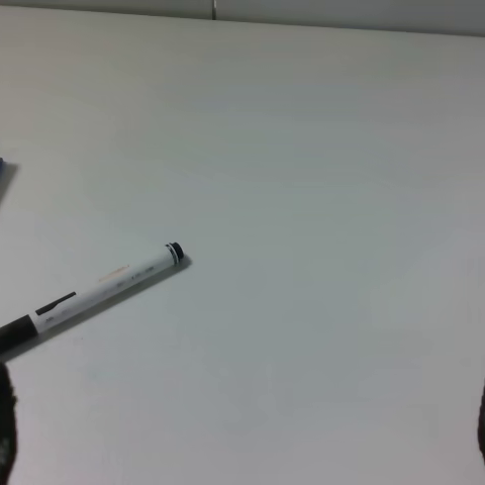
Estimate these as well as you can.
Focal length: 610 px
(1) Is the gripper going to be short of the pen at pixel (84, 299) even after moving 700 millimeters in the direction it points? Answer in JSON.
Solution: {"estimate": false}
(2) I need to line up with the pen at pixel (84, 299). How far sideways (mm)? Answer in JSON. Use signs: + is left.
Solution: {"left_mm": 99}
